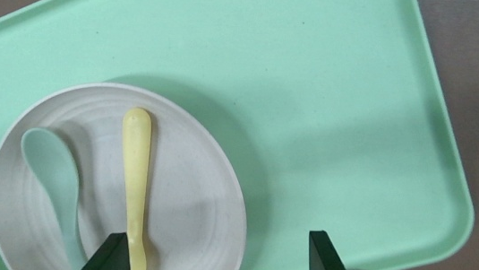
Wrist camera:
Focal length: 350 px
the plate near x=197, y=211 forward offset from fingertips along the approach axis (cm)	10
the spoon near x=47, y=155 forward offset from fingertips along the approach axis (cm)	10
required end effector move to reach the fork near x=137, y=126 (cm)	left 6, up 4, forward 10
the plate near x=197, y=211 horizontal side vs hand	left
forward end effector travel left to the tray near x=274, y=22 (cm)	9
fingertip-to-tray near x=274, y=22 lateral offset (cm)	right 3
